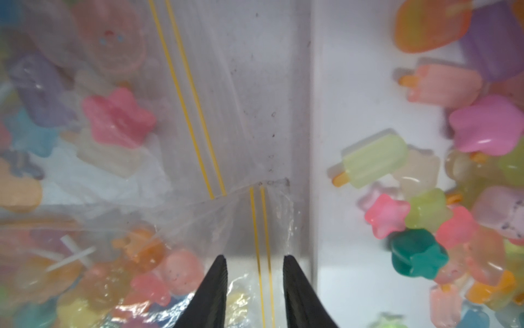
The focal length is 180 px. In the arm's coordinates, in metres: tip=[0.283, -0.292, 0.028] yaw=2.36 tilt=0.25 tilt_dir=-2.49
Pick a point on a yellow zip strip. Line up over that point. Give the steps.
Yellow zip strip: at (173, 74)
Where the gripper would land: (257, 254)
Offset right in the picture ≈ -0.035 m
Offset up in the picture ≈ 0.086 m
Picture right, in the arm's axes = (cos(yaw), sin(yaw)) = (cos(2.36), sin(2.36)) = (-0.710, 0.704)
Picture up, in the arm's axes = (-sin(yaw), cos(yaw)) = (-0.704, -0.710)
Move = offset right × picture right + offset up × picture up = -0.035 × (-0.710, 0.704) + 0.086 × (-0.704, -0.710) = (-0.036, -0.086) m
Goal = tip + move = (0.283, -0.292) + (-0.036, -0.086) = (0.247, -0.378) m
Distance to move = √((-0.036)² + (-0.086)²) = 0.093 m
Lined up to begin with (within 0.02 m)? 0.093 ≥ 0.02, so no
